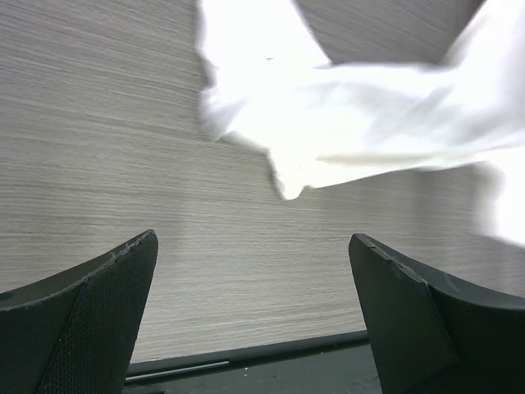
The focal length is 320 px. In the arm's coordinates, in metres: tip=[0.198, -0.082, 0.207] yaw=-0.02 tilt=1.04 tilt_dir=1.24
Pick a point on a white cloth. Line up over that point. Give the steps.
White cloth: pixel (316, 112)
Spot straight below the gripper: (165, 231)
Offset right in the picture ~ 0.181 m
Offset up in the picture ~ 0.150 m
Picture right, in the arm's axes = (cos(yaw), sin(yaw)) = (cos(-0.02), sin(-0.02)) = (1.000, -0.020)
Picture up, in the arm's axes = (-sin(yaw), cos(yaw)) = (0.020, 1.000)
Move = offset right * picture right + offset up * picture up = 0.181 * (1.000, -0.020) + 0.150 * (0.020, 1.000) = (0.184, 0.146) m
New position = tip + move = (0.198, -0.082) + (0.184, 0.146) = (0.382, 0.064) m
Distance to move = sqrt(0.184**2 + 0.146**2) = 0.235 m
Lined up to begin with (within 0.02 m)? 0.235 >= 0.02, so no
